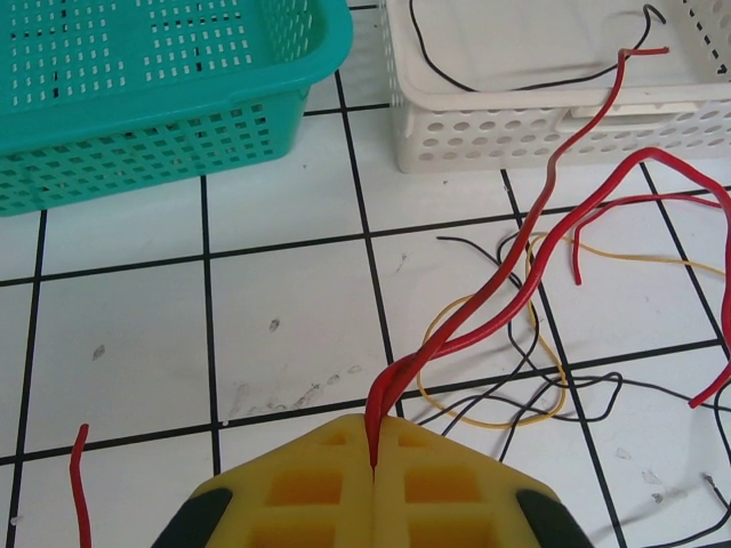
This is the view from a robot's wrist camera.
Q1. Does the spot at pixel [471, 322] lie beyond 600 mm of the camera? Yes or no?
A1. No.

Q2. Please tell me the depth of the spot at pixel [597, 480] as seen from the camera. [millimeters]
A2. About 238 mm.

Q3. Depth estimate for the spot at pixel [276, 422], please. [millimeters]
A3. About 243 mm.

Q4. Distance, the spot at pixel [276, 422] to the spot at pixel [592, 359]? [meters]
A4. About 0.183 m.

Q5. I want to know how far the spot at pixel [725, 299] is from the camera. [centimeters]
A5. About 27.0 cm.

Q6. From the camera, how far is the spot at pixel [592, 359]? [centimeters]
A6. About 26.2 cm.

